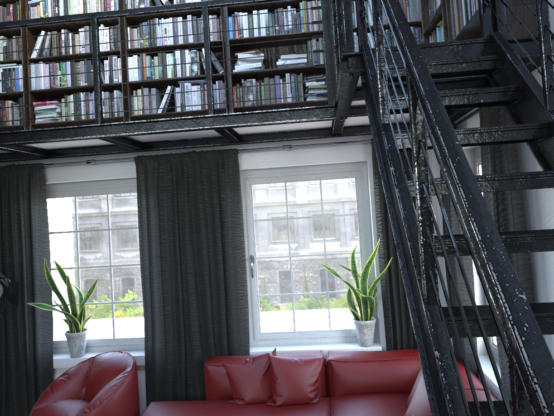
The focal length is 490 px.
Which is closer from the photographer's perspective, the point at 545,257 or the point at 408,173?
the point at 545,257

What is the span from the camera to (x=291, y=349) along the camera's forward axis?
434cm

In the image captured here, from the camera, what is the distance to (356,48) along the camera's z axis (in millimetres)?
4056

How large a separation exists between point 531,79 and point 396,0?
29.5 inches

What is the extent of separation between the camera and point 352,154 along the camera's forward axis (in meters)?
4.33

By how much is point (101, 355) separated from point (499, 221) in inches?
132

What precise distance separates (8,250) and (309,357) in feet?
9.36

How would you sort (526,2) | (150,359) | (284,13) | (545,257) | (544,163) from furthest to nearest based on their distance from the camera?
(150,359)
(284,13)
(545,257)
(526,2)
(544,163)

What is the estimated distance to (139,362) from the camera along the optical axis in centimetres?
445

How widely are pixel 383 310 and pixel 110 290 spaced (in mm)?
2510

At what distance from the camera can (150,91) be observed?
427 centimetres

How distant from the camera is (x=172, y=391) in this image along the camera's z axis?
434 cm

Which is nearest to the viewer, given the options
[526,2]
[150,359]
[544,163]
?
[544,163]

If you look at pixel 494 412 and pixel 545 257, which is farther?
pixel 545 257

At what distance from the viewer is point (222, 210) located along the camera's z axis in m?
4.36

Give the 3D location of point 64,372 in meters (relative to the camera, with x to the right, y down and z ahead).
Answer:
(-1.79, 1.38, 4.22)

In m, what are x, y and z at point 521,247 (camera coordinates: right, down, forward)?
(0.67, 0.11, 1.37)

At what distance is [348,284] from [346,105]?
5.99 feet

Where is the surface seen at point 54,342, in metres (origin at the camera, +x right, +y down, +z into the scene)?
(-2.09, 1.26, 4.70)

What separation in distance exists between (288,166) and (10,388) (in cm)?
321

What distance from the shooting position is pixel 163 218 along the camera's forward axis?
171 inches

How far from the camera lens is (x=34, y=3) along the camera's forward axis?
4.31 metres
